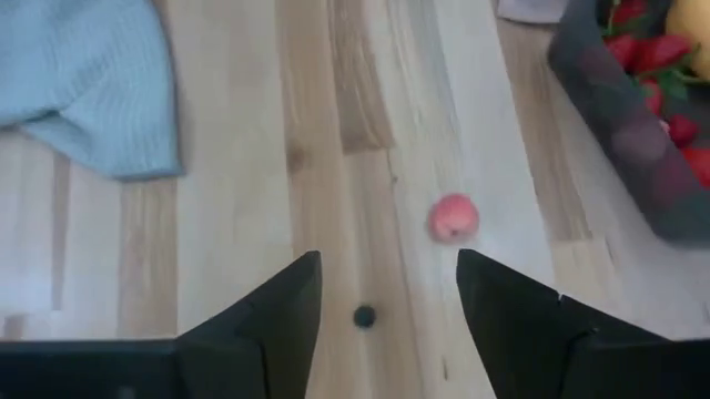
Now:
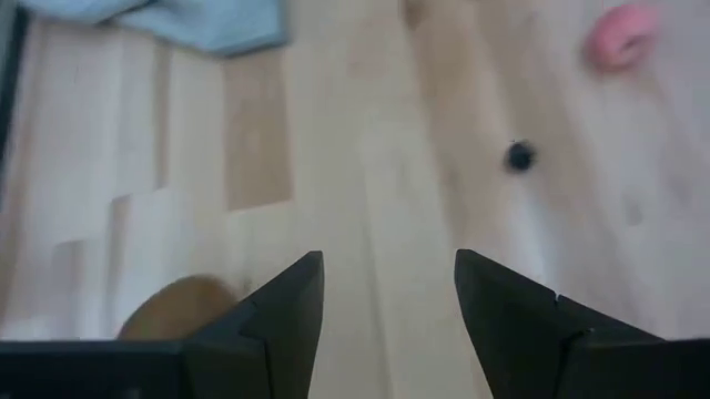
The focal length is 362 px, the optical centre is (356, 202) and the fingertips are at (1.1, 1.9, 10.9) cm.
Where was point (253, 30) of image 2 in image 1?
[148, 162]
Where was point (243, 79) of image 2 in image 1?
[139, 204]
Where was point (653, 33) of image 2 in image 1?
[469, 231]
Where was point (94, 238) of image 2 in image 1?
out of view
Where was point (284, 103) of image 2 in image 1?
[175, 235]
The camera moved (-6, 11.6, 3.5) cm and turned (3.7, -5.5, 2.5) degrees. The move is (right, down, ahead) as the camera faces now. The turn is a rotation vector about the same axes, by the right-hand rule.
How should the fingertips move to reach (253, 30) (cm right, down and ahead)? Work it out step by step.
Match in image 1: (148, 162)
Lens distortion: small
With the camera's turn undone = (148, 162) rotated by (-3.7, 5.5, -2.5) degrees = (192, 195)
Disparity in y = 195 - 30 = 165 px
Pixels from centre = 195 - 202 = -7 px
Depth = (focal length × move down - pixels from centre × move ahead) / disparity = (362 × 11.6 - (-7) × 3.5) / 165 = (4199.2 - (-24.5)) / 165 = 4223.7 / 165 = 25.6 cm
Right of the camera = (x - centre x) × depth / focal length = (253 - 356) × 25.6 / 362 = -7.3 cm
Down from the camera = (y - centre y) × depth / focal length = (30 - 202) × 25.6 / 362 = -12.2 cm
From the fingertips = (right, down, depth) - fingertips = (-7.3, -12.2, 25.6) - (1.1, 1.9, 10.9) = (-8.4, -14.1, 14.7) cm
Between the fingers? no
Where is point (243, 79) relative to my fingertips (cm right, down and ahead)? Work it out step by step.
Match in image 1: (139, 204)
Lens distortion: small
With the camera's turn undone = (139, 204) rotated by (-3.7, 5.5, -2.5) degrees = (184, 235)
Disparity in y = 235 - 79 = 156 px
Pixels from centre = 235 - 202 = 33 px
Depth = (focal length × move down - pixels from centre × move ahead) / disparity = (362 × 11.6 - 33 × 3.5) / 156 = (4199.2 - 115.5) / 156 = 4083.7 / 156 = 26.2 cm
Right of the camera = (x - centre x) × depth / focal length = (243 - 356) × 26.2 / 362 = -8.2 cm
Down from the camera = (y - centre y) × depth / focal length = (79 - 202) × 26.2 / 362 = -8.9 cm
From the fingertips = (right, down, depth) - fingertips = (-8.2, -8.9, 26.2) - (1.1, 1.9, 10.9) = (-9.3, -10.8, 15.3) cm
Between the fingers? no
